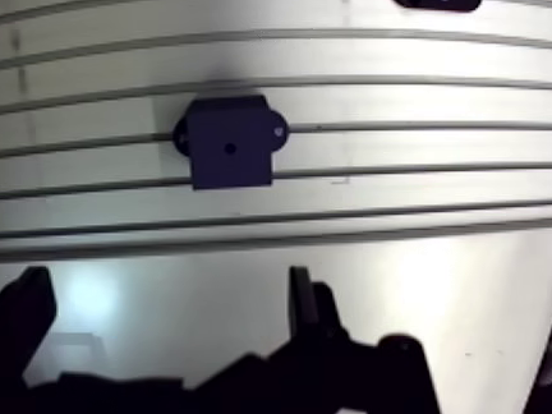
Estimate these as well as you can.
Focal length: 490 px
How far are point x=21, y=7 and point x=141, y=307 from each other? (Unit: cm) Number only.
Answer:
37.1
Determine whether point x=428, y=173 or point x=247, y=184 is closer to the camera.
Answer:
point x=247, y=184
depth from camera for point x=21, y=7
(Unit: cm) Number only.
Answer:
43.1
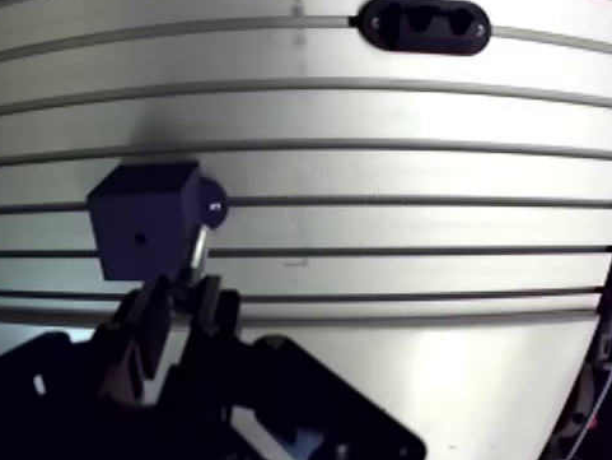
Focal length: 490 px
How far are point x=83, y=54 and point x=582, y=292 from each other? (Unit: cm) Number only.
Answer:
53.9
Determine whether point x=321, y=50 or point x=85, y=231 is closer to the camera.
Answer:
point x=321, y=50
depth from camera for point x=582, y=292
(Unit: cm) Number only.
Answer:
46.7
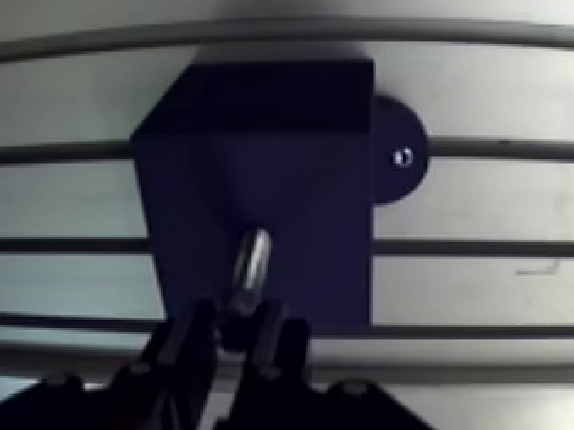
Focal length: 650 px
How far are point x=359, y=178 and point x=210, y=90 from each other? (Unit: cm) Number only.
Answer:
6.6
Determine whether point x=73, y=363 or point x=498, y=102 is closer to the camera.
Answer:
point x=498, y=102
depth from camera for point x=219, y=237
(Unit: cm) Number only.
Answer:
21.2
